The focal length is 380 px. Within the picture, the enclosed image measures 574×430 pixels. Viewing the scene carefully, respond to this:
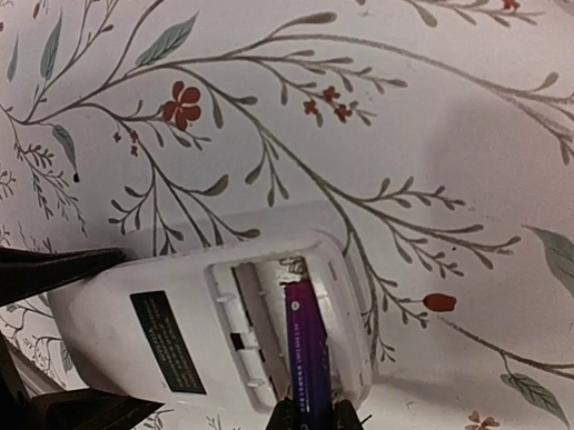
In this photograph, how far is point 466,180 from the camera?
79 millimetres

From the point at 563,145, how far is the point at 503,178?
0.016 meters

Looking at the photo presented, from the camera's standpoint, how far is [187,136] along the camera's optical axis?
112 millimetres

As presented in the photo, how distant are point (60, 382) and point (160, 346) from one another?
177mm

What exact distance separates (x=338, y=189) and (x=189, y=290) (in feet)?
0.162

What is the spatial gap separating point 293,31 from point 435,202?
2.18 inches

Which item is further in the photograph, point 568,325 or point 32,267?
point 32,267

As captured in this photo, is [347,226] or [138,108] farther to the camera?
[138,108]

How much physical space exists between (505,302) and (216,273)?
7.5cm

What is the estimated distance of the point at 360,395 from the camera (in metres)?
0.096

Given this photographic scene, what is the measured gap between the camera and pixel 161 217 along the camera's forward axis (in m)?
0.125

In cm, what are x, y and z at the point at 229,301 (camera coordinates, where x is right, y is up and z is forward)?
(-1.6, -2.4, 10.1)

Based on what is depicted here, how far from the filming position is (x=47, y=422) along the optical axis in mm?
126

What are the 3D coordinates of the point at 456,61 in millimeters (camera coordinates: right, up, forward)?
(37, 34, 74)

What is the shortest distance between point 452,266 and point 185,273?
70 mm

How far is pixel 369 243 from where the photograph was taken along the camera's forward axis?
0.094 meters

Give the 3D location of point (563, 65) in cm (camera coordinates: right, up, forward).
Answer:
(5.9, 3.3, 6.3)

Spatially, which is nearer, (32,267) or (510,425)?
(510,425)

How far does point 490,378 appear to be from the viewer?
87mm

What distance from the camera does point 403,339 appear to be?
0.096 meters

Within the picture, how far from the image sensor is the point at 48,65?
0.458 ft
